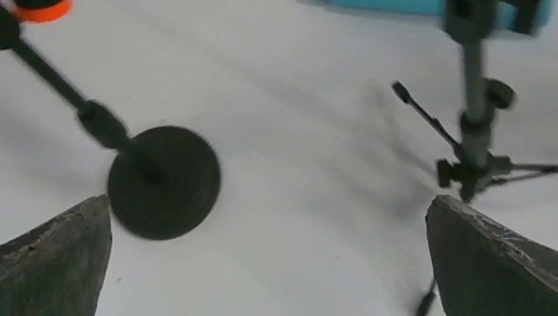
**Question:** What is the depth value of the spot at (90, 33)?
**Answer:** 59.9 centimeters

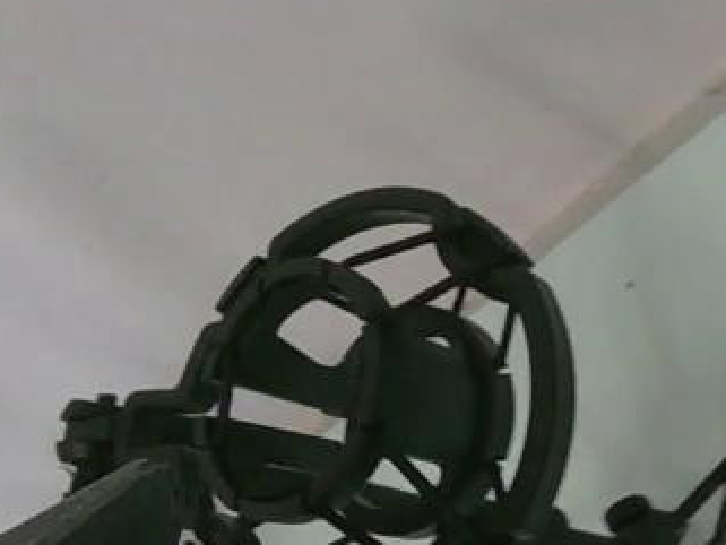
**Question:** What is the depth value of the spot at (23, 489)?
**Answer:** 74.2 centimeters

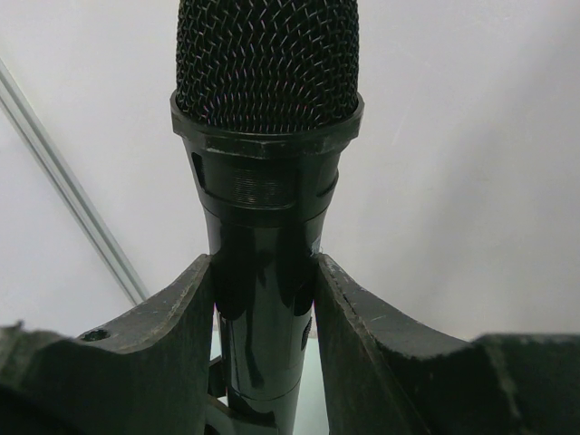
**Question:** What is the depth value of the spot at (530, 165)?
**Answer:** 39.6 centimeters

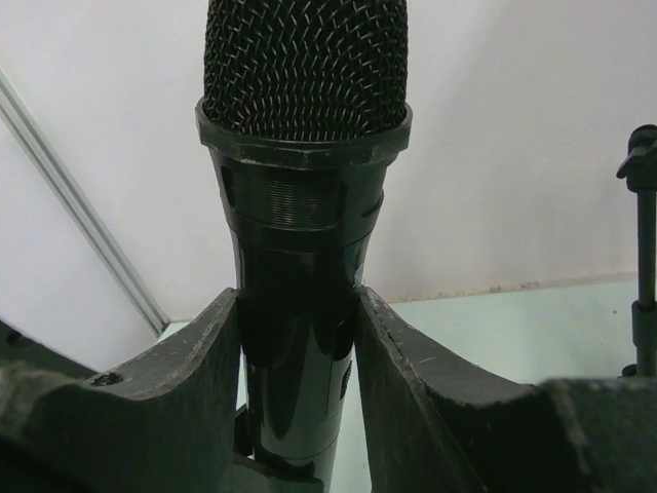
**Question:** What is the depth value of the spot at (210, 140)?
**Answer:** 9.8 centimeters

